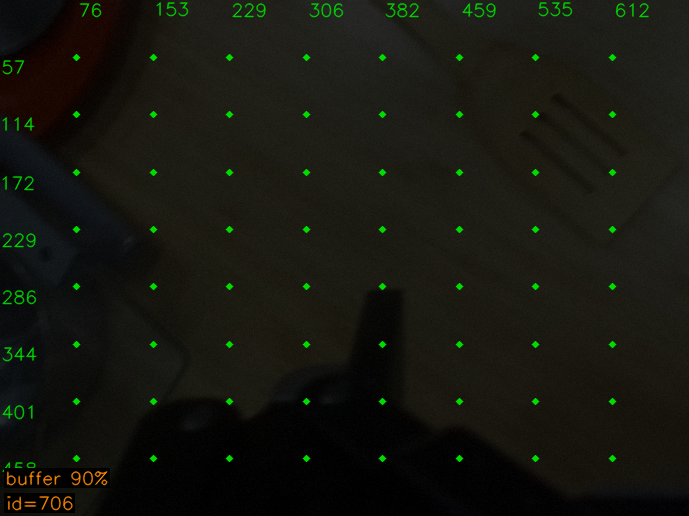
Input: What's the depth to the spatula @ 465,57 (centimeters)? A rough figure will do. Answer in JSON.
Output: {"answer_cm": 39}
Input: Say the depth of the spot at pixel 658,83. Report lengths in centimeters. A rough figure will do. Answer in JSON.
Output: {"answer_cm": 36}
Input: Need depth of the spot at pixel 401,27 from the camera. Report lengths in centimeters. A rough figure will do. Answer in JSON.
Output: {"answer_cm": 40}
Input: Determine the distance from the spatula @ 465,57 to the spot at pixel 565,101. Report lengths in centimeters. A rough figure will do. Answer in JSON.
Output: {"answer_cm": 6}
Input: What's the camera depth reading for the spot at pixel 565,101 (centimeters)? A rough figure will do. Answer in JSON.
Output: {"answer_cm": 37}
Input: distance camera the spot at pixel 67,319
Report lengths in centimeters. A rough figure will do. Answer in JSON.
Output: {"answer_cm": 44}
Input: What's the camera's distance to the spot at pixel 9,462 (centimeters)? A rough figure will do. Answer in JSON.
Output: {"answer_cm": 46}
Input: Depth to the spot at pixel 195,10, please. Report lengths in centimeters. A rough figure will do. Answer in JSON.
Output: {"answer_cm": 45}
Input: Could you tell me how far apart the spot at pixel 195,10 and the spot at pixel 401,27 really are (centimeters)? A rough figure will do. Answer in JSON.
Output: {"answer_cm": 12}
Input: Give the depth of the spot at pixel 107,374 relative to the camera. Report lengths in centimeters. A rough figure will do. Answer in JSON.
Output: {"answer_cm": 47}
